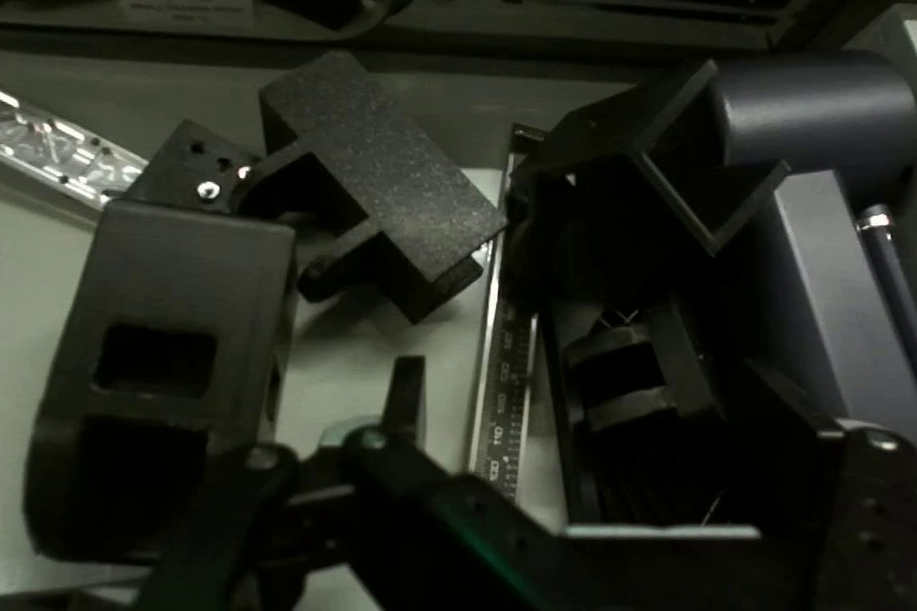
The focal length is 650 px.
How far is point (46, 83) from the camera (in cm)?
21.1
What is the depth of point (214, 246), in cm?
15.7
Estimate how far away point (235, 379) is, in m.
0.147
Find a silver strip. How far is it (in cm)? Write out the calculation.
Pixel: (44, 146)
Edges: (13, 167), (44, 109)
Size in the image = sqrt((44 - 13)**2 + (167 - 109)**2) = 66 px
Real size ~ 2.0 cm
Depth = focal length * real size / size in the image = 650 * 2.0 / 66 = 19.7 cm
